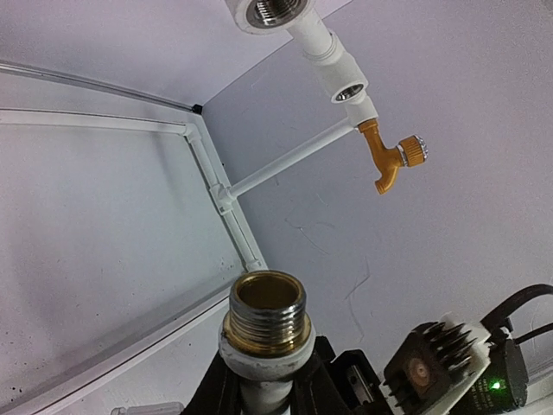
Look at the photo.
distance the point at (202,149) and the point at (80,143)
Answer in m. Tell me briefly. Going straight from the point at (202,149) to the point at (80,143) covers 0.308 m.
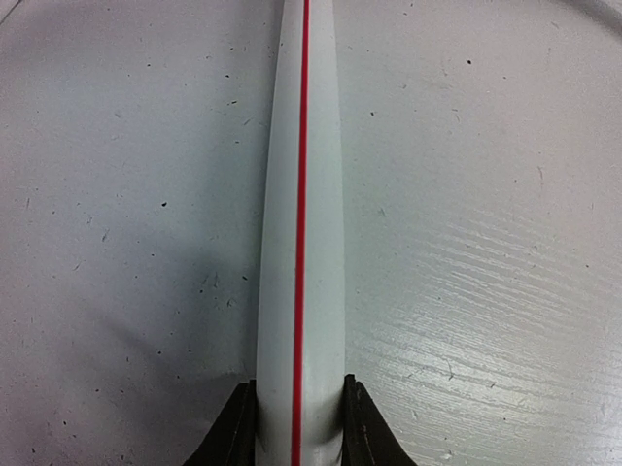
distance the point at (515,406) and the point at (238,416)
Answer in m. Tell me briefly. Going straight from the point at (515,406) to the point at (238,416) covers 0.093 m.
